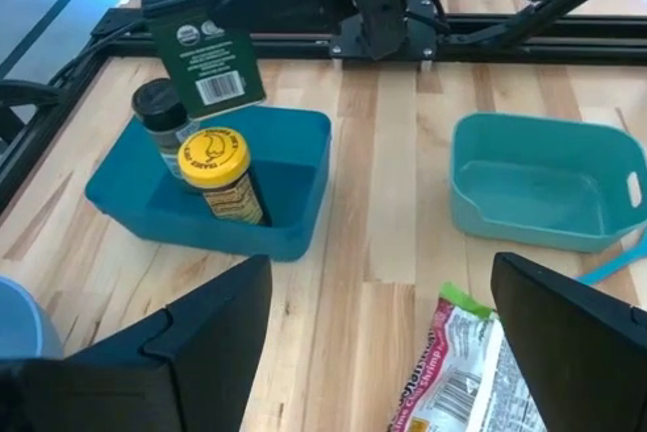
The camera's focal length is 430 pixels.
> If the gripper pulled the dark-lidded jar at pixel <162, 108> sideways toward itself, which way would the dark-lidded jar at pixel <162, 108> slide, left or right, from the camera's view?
right
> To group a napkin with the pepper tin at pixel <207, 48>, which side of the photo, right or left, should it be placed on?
left
